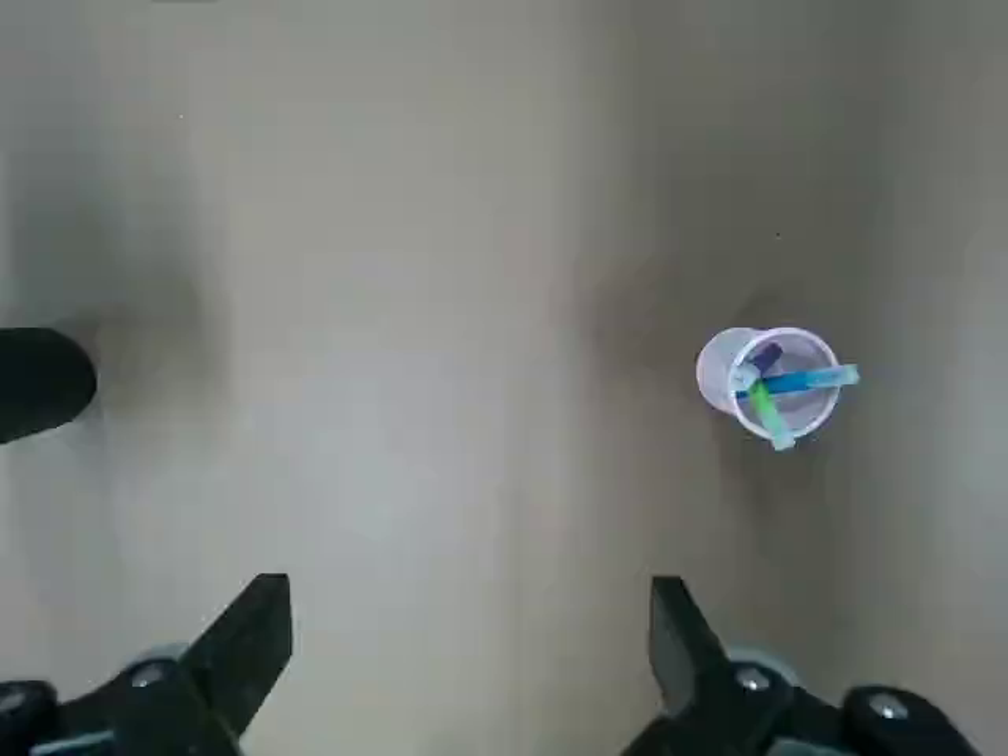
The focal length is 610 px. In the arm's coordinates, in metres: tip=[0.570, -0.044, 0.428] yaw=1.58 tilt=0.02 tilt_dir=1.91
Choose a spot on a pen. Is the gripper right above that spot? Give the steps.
Pen: pixel (796, 380)
Spot straight below the gripper: (497, 386)
Offset right in the picture ~ 0.246 m
Offset up in the picture ~ 0.013 m
Picture right, in the arm's axes = (cos(yaw), sin(yaw)) = (cos(1.58), sin(1.58)) = (-0.009, 1.000)
Picture up, in the arm's axes = (-sin(yaw), cos(yaw)) = (-1.000, -0.009)
Move = offset right * picture right + offset up * picture up = 0.246 * (-0.009, 1.000) + 0.013 * (-1.000, -0.009) = (-0.015, 0.246) m
New position = tip + move = (0.570, -0.044) + (-0.015, 0.246) = (0.555, 0.202) m
Length of the move = sqrt((-0.015)**2 + 0.246**2) = 0.246 m
Lined up (within 0.02 m)? 0.246 >= 0.02, so no
